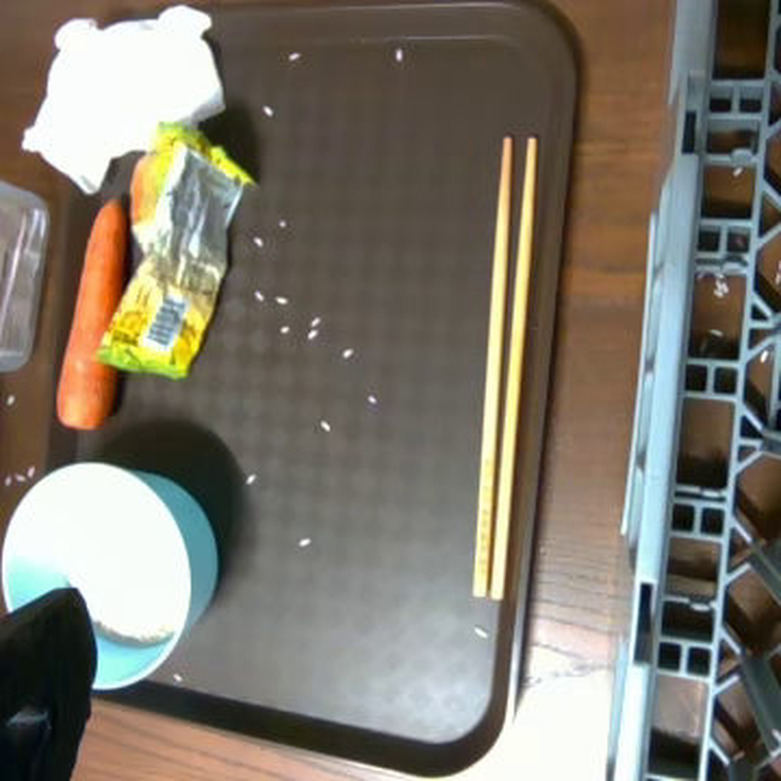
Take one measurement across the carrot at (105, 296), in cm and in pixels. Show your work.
True size: about 13.3 cm
Opposite edges: (79, 429), (123, 208)
Size in the image = sqrt((123 - 79)^2 + (429 - 208)^2) = 225 px
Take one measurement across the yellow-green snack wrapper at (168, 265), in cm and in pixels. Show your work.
True size: about 13.3 cm
Opposite edges: (140, 369), (203, 139)
Size in the image = sqrt((203 - 140)^2 + (369 - 139)^2) = 238 px
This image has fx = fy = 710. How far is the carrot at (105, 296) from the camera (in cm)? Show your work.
Distance = focal length * true size / size in the image = 710 * 13.3 / 225 = 42.0 cm
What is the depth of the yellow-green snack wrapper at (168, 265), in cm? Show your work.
Distance = focal length * true size / size in the image = 710 * 13.3 / 238 = 39.7 cm
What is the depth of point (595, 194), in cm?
36.2
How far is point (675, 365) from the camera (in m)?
0.258
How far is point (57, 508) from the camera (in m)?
0.392
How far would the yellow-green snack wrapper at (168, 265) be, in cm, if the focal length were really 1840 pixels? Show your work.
Distance = focal length * true size / size in the image = 1840 * 13.3 / 238 = 102.8 cm
